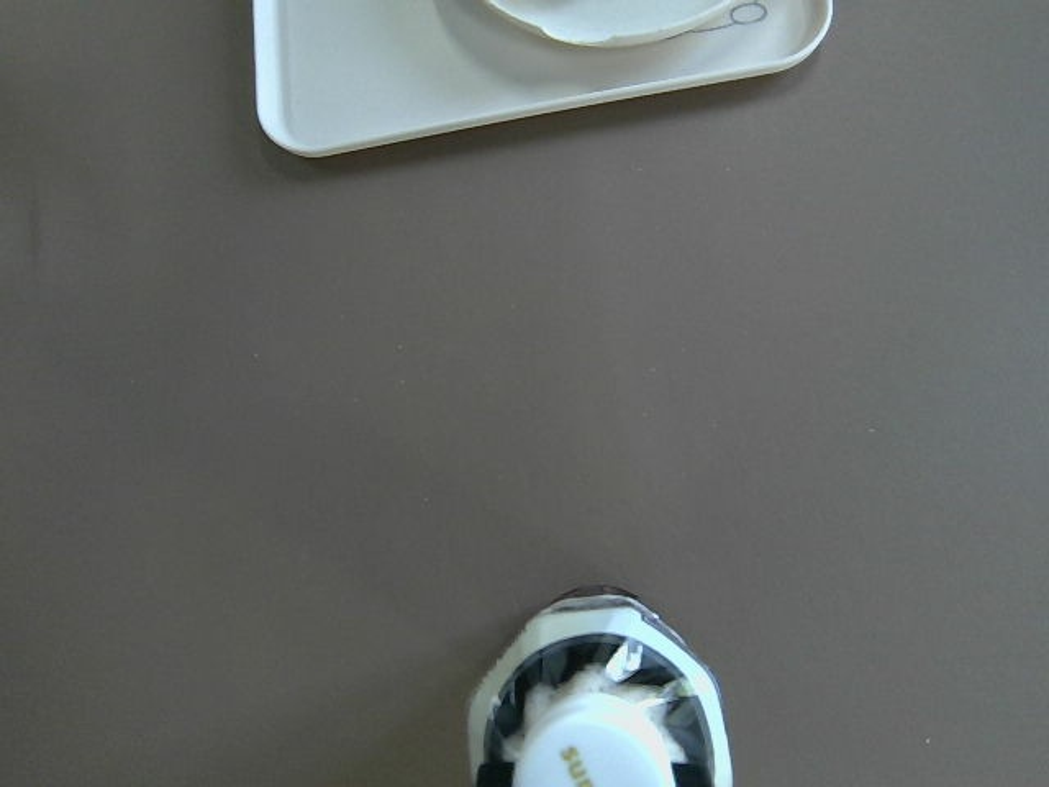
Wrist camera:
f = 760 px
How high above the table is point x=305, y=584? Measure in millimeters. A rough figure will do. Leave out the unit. 0
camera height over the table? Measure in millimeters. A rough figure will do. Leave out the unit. 360
